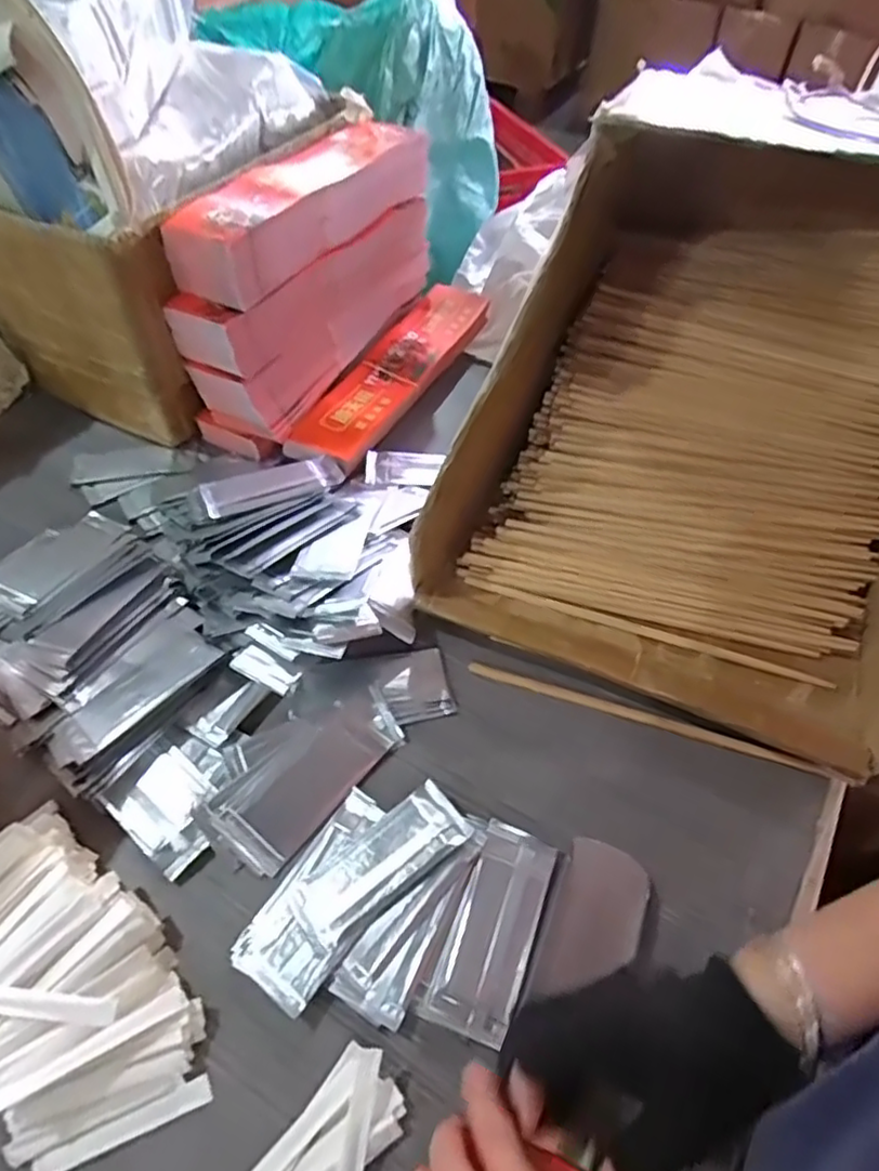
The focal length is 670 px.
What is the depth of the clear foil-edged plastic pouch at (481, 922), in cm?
42.7
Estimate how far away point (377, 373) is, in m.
0.752
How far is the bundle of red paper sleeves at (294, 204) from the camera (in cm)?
67.3
